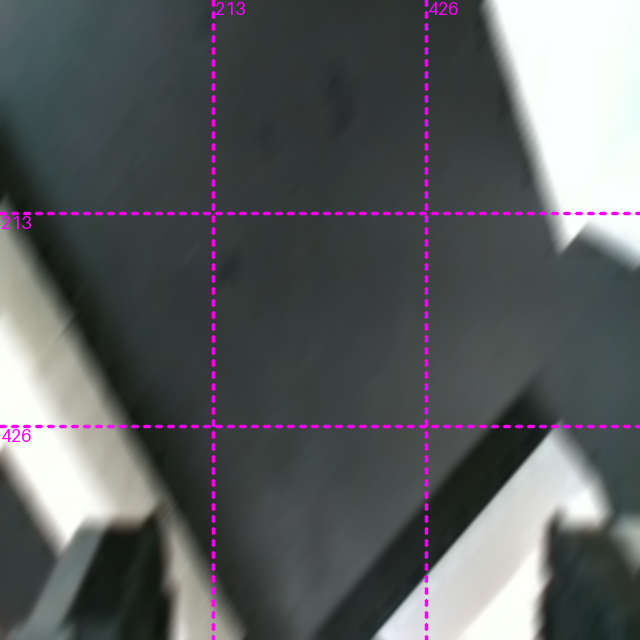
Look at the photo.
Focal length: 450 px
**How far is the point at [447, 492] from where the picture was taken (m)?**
0.209 m

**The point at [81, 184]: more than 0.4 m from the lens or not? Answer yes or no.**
no

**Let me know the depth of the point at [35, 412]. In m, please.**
0.160 m

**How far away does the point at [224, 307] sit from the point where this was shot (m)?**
0.189 m

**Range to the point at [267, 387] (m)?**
0.196 m

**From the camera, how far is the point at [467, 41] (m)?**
0.178 m

